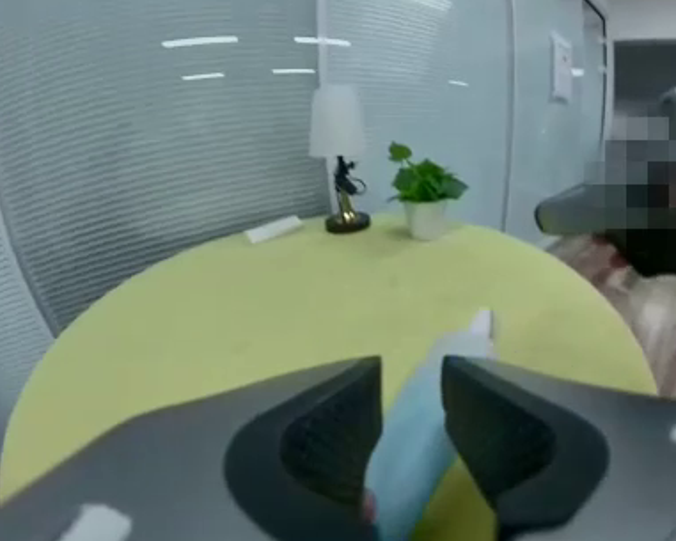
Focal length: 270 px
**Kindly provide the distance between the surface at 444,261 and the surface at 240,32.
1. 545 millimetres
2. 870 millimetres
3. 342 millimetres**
2

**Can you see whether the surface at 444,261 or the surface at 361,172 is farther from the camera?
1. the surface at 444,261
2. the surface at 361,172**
2

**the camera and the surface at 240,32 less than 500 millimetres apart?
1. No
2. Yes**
1

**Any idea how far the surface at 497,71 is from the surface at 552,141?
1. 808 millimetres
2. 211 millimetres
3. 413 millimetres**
1

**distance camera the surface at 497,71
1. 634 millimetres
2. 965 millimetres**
2

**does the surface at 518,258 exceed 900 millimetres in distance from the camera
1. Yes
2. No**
2

